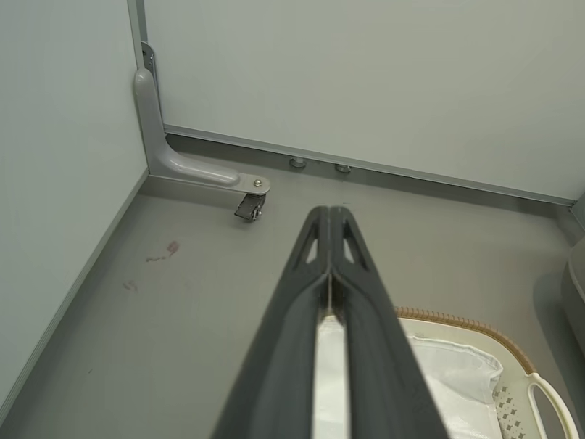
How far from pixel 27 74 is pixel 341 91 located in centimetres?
46.5

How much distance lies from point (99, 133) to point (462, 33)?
55.8 cm

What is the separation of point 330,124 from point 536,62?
1.237ft

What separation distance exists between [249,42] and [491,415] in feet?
2.123

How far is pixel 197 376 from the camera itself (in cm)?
49.1

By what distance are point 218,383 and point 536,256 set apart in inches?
26.86

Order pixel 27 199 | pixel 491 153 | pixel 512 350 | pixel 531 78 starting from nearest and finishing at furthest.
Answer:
pixel 27 199 < pixel 512 350 < pixel 531 78 < pixel 491 153

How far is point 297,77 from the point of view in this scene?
24.13 inches

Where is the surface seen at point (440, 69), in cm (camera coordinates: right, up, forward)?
(25.8, 26.2, 57.8)

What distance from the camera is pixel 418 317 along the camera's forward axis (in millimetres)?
422

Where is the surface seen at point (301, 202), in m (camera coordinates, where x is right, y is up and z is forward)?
(0.022, 0.036, 0.739)

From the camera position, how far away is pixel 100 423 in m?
0.442

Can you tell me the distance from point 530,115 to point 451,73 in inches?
7.49

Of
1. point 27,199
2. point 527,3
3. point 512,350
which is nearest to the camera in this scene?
point 27,199

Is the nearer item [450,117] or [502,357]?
[502,357]

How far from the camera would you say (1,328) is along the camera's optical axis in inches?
13.53

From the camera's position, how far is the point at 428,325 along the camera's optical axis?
431 mm

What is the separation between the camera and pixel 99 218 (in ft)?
1.614

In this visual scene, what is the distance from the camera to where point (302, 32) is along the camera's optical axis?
1.825ft

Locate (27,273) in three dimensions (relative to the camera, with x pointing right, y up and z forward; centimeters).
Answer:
(-26.3, -5.3, 36.6)

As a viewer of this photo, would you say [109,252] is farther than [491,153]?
No

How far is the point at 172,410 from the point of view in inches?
18.16
